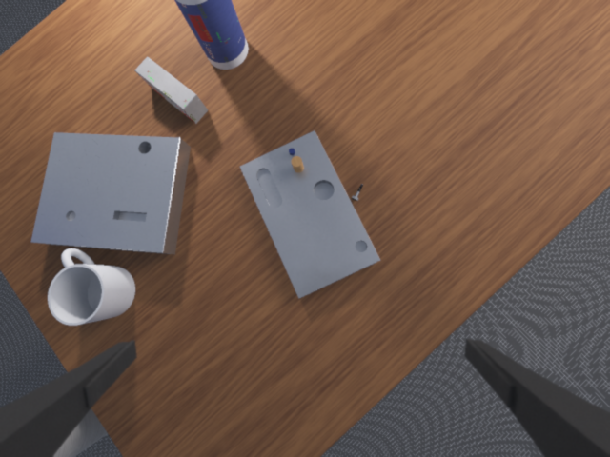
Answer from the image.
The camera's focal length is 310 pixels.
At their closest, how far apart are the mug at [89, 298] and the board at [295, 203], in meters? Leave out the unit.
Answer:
0.21
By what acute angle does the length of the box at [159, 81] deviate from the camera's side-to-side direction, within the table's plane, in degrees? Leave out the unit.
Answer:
40
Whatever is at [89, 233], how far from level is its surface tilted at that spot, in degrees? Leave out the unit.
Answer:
0
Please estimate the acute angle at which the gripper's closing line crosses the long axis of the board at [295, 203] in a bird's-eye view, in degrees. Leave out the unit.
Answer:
65
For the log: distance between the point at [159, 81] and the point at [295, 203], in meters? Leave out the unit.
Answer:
0.26
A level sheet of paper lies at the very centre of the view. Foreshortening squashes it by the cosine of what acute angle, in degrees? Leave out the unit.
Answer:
10
